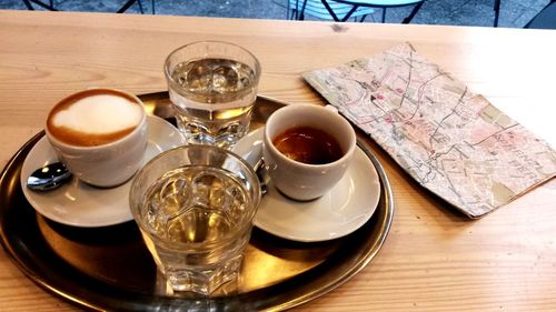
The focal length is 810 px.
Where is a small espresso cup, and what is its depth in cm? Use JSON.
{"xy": [99, 134], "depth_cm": 61.3}
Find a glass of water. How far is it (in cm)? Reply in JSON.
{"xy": [196, 214], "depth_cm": 63.3}
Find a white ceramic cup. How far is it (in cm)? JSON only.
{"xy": [103, 154], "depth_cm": 60.2}
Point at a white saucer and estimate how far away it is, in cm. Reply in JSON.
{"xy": [86, 195], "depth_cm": 63.7}
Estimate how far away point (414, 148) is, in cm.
73.1
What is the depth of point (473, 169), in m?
0.71
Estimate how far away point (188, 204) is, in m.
0.64
